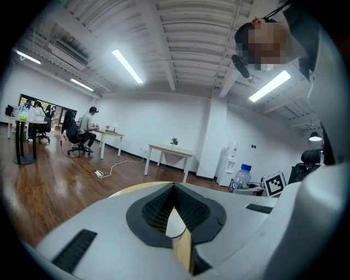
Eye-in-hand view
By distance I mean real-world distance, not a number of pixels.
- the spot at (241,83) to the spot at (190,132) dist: 2.12 metres.
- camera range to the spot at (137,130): 2.93 metres.
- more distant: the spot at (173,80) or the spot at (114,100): The spot at (114,100).
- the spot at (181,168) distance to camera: 2.68 metres.
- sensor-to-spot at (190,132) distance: 2.63 metres.
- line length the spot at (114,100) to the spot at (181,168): 4.20 metres.
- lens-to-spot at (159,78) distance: 2.46 metres.
